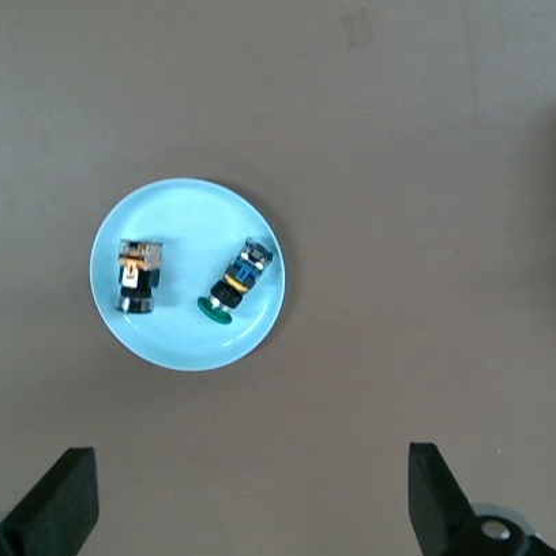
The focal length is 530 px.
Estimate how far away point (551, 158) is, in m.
0.478
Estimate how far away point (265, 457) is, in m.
0.548
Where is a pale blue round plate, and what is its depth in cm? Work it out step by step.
Position in the image: (201, 221)
Opposite edges: (90, 274), (284, 274)
Apparent size = 284 - 90 = 194 px
Physical size: about 18.5 cm
Distance from the camera = focal length * physical size / apparent size = 530 * 18.5 / 194 = 50.5 cm
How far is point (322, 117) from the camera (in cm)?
48.1
